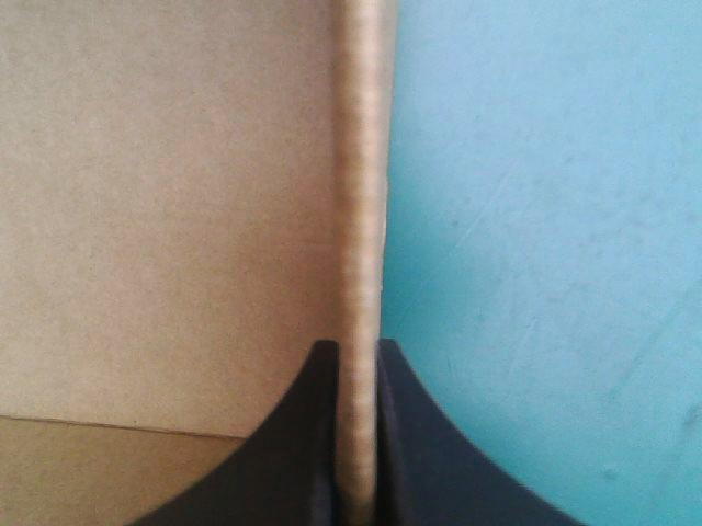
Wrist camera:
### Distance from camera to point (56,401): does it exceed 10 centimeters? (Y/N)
Y

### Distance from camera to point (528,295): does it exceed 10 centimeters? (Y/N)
Y

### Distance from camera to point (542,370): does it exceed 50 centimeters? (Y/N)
N

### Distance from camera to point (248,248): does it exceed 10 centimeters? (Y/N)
Y

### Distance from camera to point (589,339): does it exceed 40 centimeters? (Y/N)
N

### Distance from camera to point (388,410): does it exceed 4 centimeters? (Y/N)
Y

